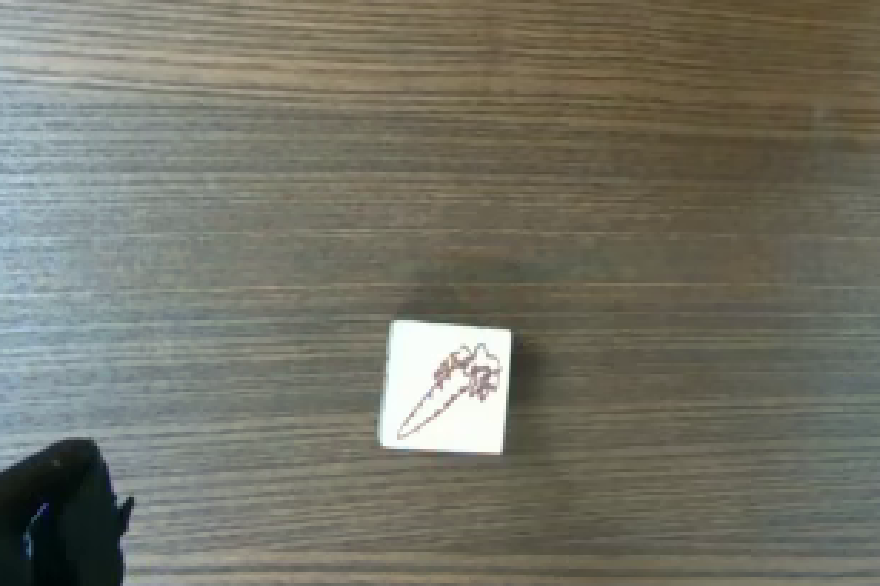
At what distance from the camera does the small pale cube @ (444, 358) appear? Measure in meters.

About 0.224 m.

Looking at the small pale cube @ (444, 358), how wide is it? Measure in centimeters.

2.9 cm

